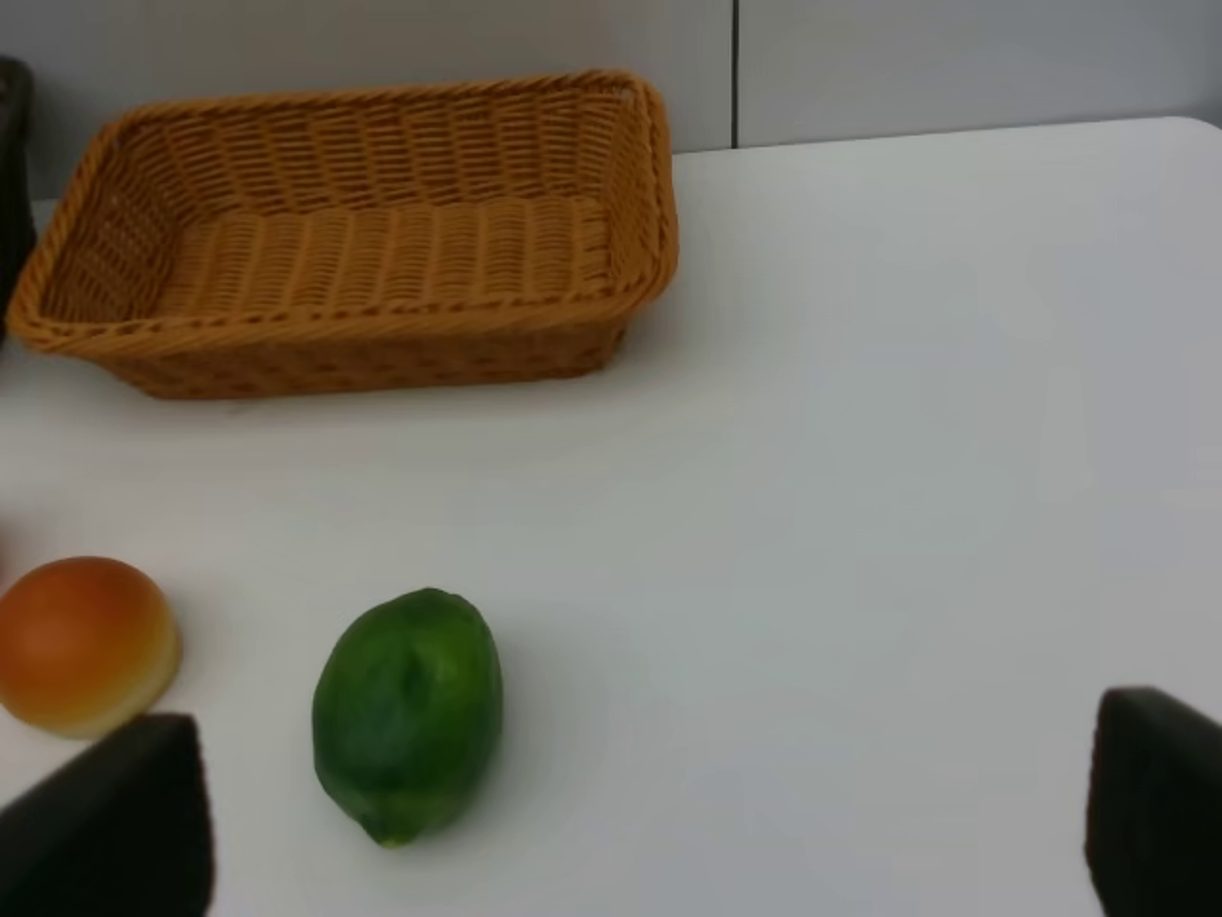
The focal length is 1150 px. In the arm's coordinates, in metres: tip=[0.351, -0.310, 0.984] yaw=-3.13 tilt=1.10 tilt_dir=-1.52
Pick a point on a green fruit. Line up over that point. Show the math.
Green fruit: pixel (405, 709)
Spot straight below the gripper: below the image
Gap right in the image ≈ -0.091 m
Gap up in the image ≈ 0.129 m
Image right, in the arm's axes = (cos(yaw), sin(yaw)) = (cos(-3.13), sin(-3.13)) = (-1.000, -0.012)
Image up, in the arm's axes = (-sin(yaw), cos(yaw)) = (0.012, -1.000)
Move = gap right × image right + gap up × image up = -0.091 × (-1.000, -0.012) + 0.129 × (0.012, -1.000) = (0.093, -0.128) m
Target = tip + move = (0.351, -0.310) + (0.093, -0.128) = (0.444, -0.438) m
Length of the move = √(0.093² + (-0.128)²) = 0.158 m
Lined up to begin with (within 0.02 m)? 0.158 ≥ 0.02, so no
